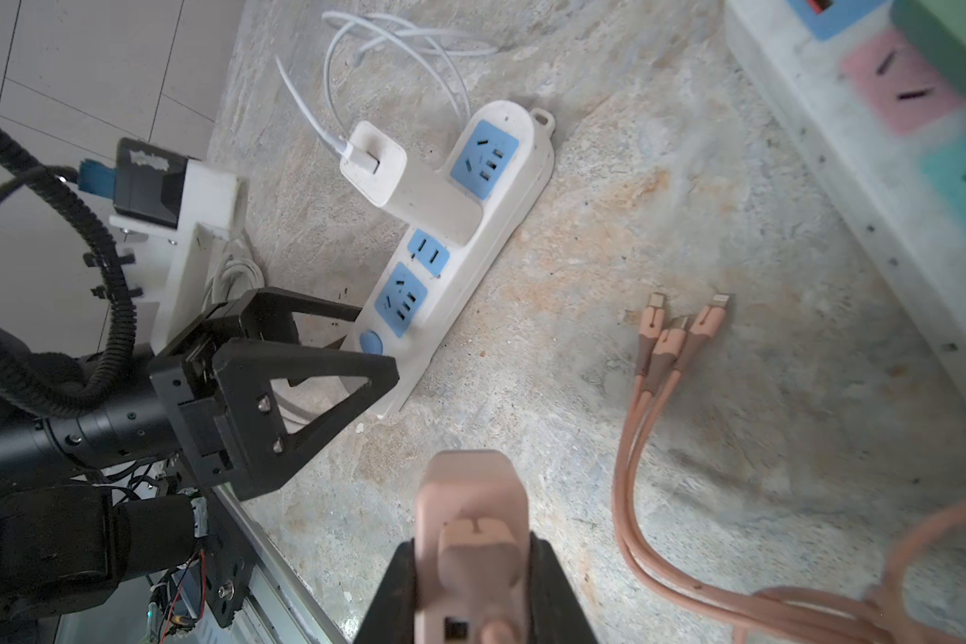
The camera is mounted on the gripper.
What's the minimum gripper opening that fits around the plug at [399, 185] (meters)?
0.026
